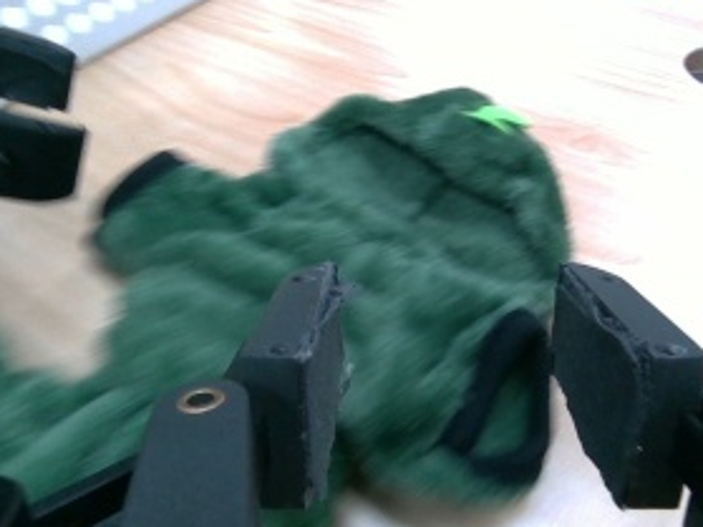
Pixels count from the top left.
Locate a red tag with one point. I don't see any red tag in this image.
Give me the depth of point (x=308, y=54). [inches] 13.7 in.
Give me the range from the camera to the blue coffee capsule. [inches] The camera can't see the blue coffee capsule from here.
am i right that point (x=394, y=177) is further from camera than point (x=222, y=283)
True or false? True.
Find a bright green tag and give the pixel. (x=497, y=117)
